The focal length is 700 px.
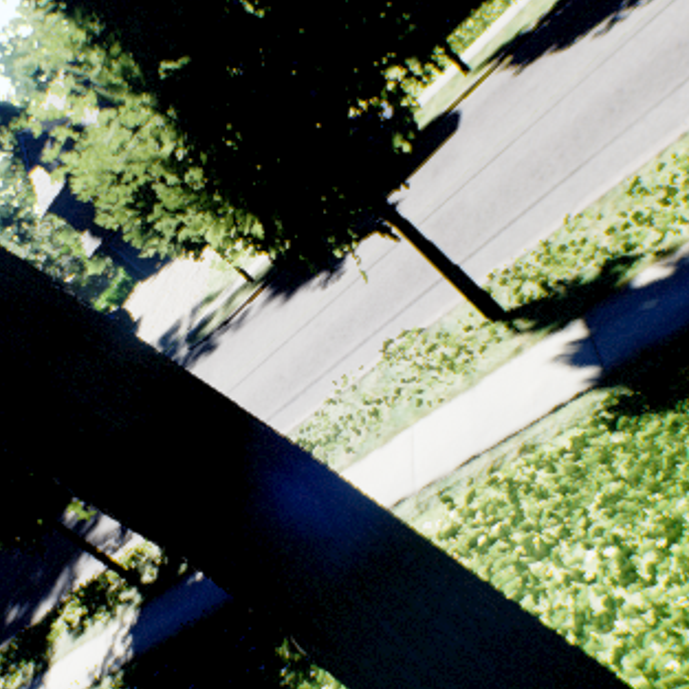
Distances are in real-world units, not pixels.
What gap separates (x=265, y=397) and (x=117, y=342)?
1146 cm

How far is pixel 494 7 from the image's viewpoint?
20840mm

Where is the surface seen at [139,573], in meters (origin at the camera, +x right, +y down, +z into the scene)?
(-3.73, 4.16, 12.11)

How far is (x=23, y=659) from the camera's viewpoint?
1373 cm

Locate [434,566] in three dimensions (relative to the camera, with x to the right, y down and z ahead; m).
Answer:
(0.34, 0.90, 2.87)

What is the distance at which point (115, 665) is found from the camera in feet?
33.6

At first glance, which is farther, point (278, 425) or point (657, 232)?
point (278, 425)

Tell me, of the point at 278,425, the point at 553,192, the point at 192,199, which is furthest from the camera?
the point at 278,425

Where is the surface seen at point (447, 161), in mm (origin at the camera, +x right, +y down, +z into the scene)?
(1932, -3623, 14927)

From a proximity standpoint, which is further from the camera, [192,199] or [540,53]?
[540,53]

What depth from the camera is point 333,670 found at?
2820mm

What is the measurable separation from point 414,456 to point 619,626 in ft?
11.7

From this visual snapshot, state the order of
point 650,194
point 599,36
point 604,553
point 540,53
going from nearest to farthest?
1. point 604,553
2. point 650,194
3. point 599,36
4. point 540,53

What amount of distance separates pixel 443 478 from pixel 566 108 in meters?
7.25

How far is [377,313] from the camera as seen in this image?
12.3 metres

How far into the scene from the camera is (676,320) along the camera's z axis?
6.65 meters

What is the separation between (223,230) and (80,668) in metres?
8.30

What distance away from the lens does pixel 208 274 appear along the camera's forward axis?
91.6 feet

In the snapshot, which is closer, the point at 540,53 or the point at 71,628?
the point at 71,628

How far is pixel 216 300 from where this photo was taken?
78.8 feet

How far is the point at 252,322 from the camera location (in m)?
18.6

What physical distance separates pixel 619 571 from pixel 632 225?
4.29m

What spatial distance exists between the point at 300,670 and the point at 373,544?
4790 mm
